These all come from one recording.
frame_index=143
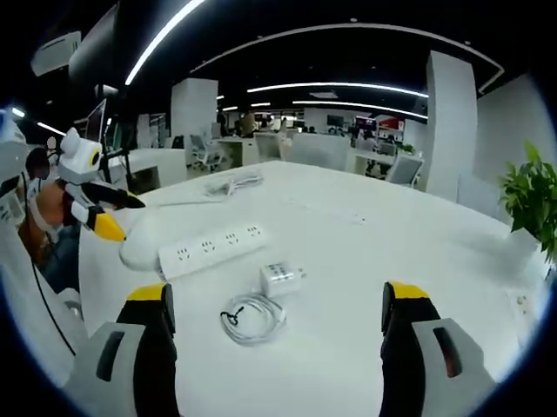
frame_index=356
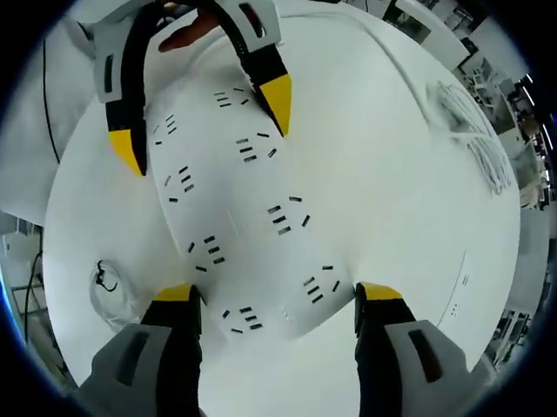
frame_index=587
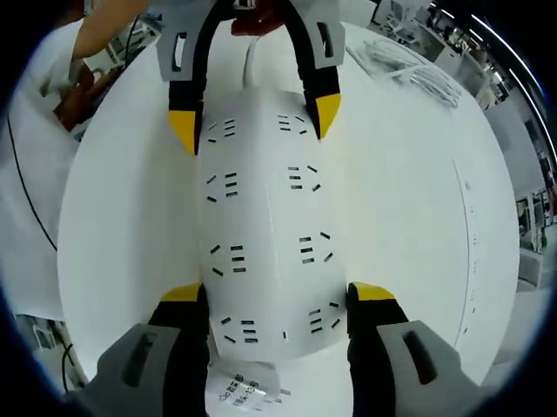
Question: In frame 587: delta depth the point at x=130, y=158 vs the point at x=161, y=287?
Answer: 2.5 centimeters

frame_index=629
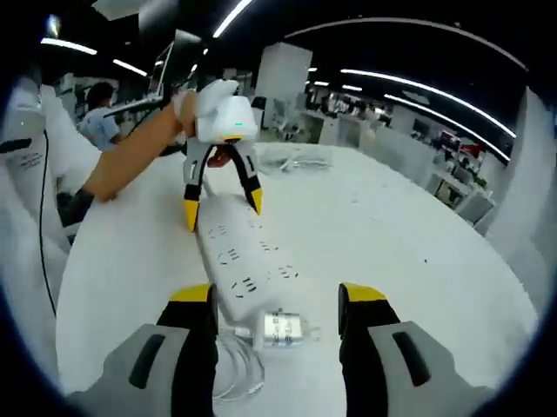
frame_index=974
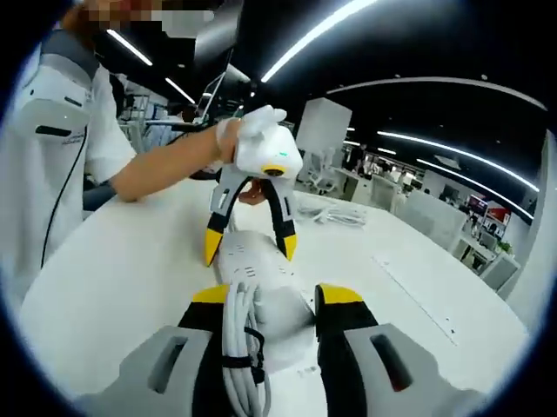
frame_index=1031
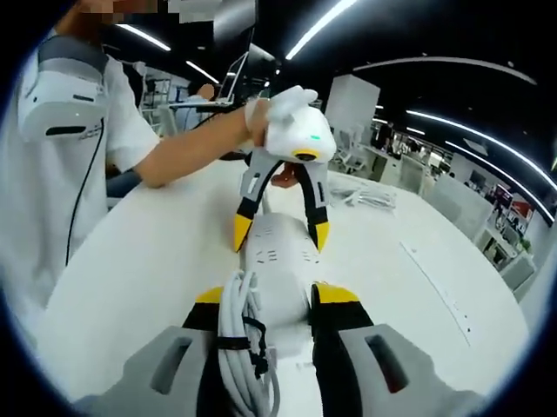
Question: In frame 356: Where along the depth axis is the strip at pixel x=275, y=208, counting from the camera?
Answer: 10.4 centimeters

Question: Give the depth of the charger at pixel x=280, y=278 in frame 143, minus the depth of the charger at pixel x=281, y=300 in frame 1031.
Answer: 7.1 centimeters

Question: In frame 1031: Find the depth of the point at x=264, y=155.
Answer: 22.0 centimeters

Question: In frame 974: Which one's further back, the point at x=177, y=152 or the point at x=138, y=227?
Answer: the point at x=177, y=152

